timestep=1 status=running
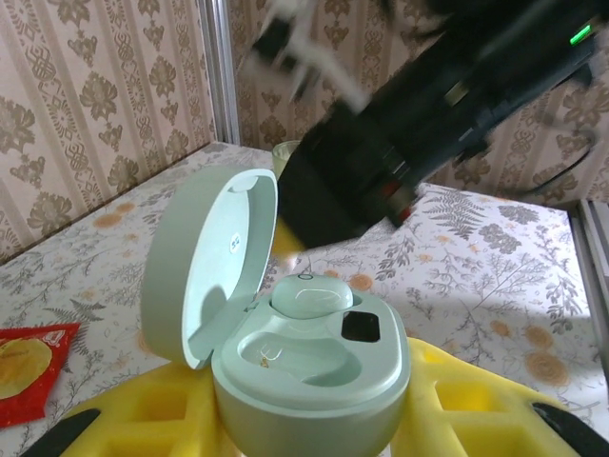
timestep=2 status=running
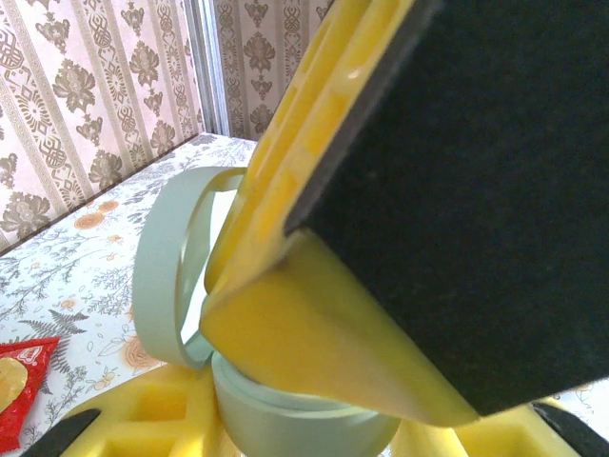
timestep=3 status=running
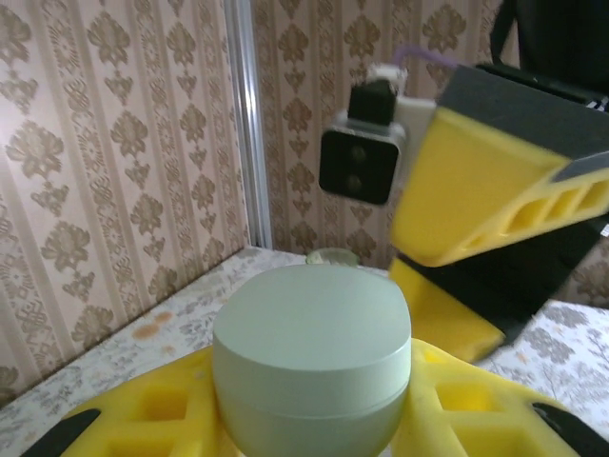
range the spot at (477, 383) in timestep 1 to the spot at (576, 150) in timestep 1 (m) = 0.694
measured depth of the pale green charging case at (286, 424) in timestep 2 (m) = 0.058
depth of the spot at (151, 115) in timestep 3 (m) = 0.619
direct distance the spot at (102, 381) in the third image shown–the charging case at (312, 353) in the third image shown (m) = 0.542
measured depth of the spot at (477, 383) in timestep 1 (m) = 0.068
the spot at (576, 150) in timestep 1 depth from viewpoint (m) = 0.605
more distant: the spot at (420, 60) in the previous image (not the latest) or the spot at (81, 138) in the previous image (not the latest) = spot at (81, 138) in the previous image (not the latest)
